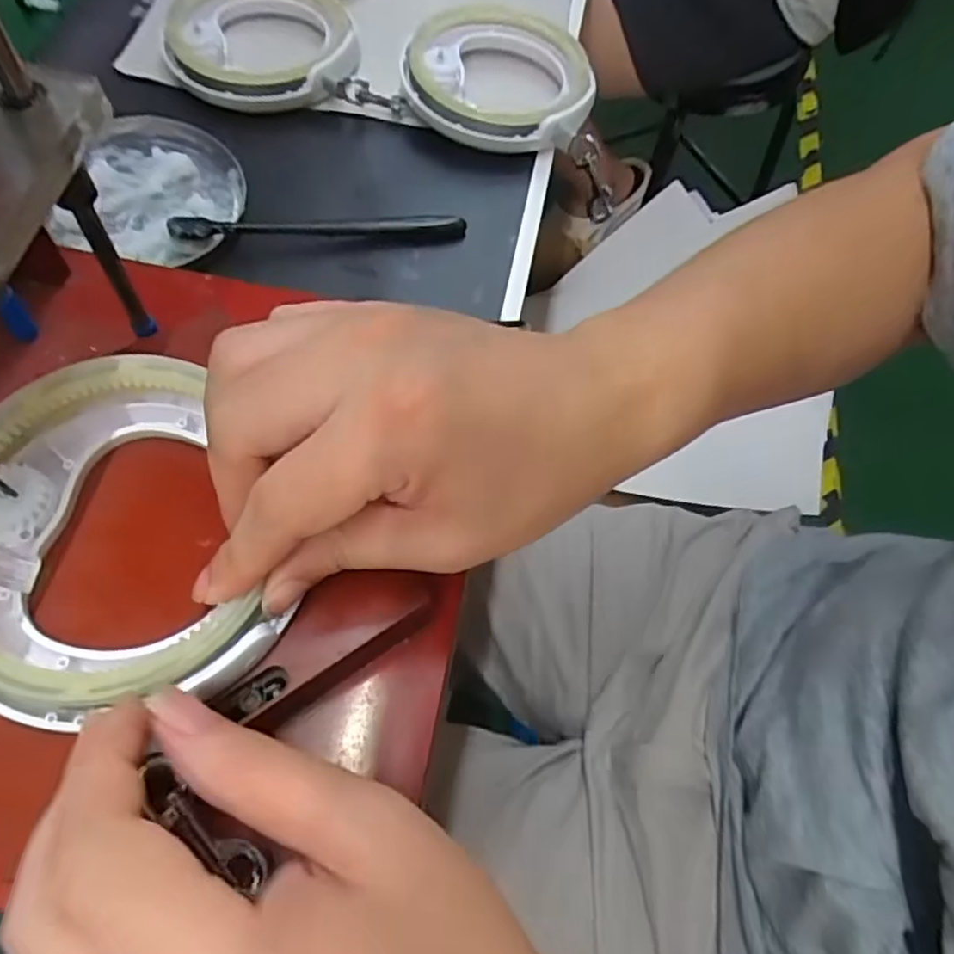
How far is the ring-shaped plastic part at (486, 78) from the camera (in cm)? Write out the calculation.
Edge pixels: (402, 78), (595, 78)
Real size ≈ 13.4 cm
Apparent size = 595 − 402 = 193 px
Focal length ≈ 650 px
Depth = focal length × real size ÷ apparent size = 650 × 13.4 ÷ 193 = 45.1 cm
